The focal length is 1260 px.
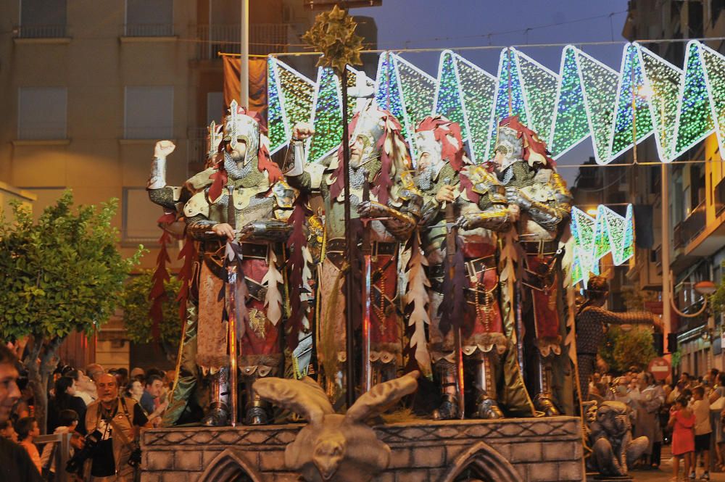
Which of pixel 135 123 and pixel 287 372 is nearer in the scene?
pixel 287 372

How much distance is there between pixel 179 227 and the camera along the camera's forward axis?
9898 mm

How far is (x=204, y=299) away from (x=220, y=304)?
0.47 ft

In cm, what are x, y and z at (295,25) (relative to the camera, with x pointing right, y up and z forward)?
(-162, 520, 3050)

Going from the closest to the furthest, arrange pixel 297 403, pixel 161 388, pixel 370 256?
1. pixel 297 403
2. pixel 370 256
3. pixel 161 388

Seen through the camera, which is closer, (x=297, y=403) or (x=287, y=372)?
(x=297, y=403)

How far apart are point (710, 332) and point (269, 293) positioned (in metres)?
28.3

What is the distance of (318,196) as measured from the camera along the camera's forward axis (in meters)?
9.77

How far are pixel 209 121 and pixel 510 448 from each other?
915 inches

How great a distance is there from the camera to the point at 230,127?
374 inches

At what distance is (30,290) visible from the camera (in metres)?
15.2

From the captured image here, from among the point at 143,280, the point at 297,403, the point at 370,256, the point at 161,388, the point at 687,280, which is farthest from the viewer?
the point at 687,280

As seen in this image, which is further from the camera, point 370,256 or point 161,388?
point 161,388

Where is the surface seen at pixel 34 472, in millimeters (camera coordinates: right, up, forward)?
(-1085, -767, 4176)

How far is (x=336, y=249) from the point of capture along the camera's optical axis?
9.20 meters

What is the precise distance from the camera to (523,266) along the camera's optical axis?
9.76 m

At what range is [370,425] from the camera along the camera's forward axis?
837 centimetres

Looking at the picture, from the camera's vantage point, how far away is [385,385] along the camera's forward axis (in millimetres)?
7426

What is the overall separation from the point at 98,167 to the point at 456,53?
59.7 feet

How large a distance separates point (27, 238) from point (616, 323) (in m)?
7.60

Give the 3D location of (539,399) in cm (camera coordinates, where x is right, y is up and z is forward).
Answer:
(133, -120, 953)

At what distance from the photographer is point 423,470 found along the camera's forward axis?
27.9 ft

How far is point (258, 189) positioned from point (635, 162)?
5.92 m
